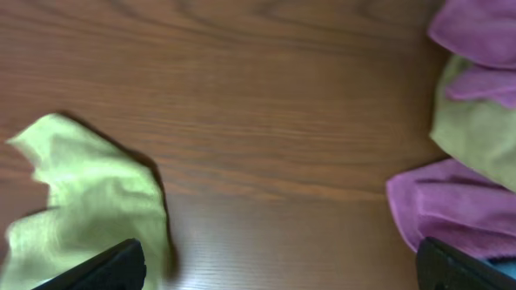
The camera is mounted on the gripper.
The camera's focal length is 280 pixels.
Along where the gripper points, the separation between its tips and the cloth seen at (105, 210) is 21.8 cm.
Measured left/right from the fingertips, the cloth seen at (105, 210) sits 21.5 cm to the left.
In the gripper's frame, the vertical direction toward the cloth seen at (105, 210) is down.
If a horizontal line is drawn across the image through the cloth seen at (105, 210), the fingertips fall below it.
